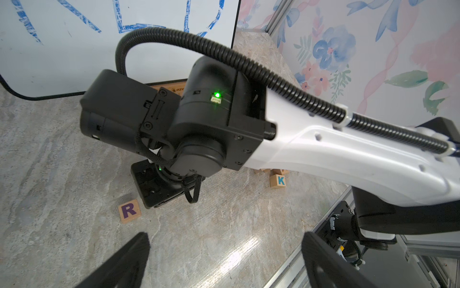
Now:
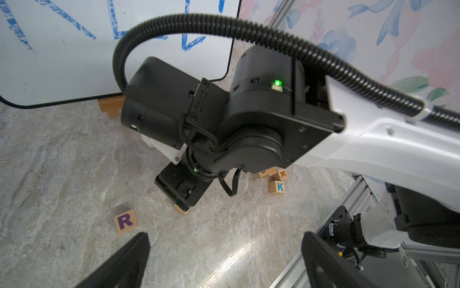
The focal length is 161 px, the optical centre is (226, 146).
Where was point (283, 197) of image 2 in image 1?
[284, 191]
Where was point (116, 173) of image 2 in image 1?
[120, 164]
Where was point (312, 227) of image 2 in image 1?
[313, 221]
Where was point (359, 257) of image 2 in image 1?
[360, 251]
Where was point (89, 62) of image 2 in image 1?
[95, 55]
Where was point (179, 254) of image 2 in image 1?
[181, 244]
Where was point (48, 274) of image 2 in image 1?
[54, 261]
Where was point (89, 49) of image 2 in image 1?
[94, 43]
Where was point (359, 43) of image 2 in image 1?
[358, 39]
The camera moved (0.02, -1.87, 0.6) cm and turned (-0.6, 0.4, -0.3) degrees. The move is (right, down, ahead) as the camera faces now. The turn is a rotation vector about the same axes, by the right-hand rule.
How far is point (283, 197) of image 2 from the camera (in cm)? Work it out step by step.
Match in image 1: (284, 191)
Lens distortion: small
With the camera's turn undone = (284, 191) rotated by (0.6, -0.4, 0.3) degrees = (282, 189)
Shift in y = 189 - 197 = -8 px, too small to triangulate
Depth: about 46.5 cm
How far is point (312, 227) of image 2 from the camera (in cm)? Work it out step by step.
Match in image 1: (313, 221)
Lens distortion: small, but non-square pixels can throw off triangulation
Depth: about 47.0 cm
